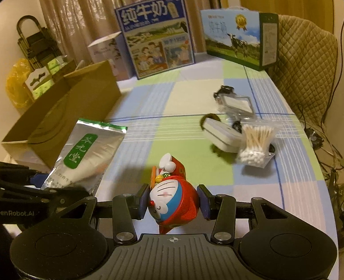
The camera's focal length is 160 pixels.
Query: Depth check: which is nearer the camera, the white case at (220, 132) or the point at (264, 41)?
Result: white case at (220, 132)
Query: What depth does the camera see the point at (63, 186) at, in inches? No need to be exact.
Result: 6
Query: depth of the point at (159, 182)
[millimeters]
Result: 128
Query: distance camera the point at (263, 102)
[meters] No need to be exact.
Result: 0.34
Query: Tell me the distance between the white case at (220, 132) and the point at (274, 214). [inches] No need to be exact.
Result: 7
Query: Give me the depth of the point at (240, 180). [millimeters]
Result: 226
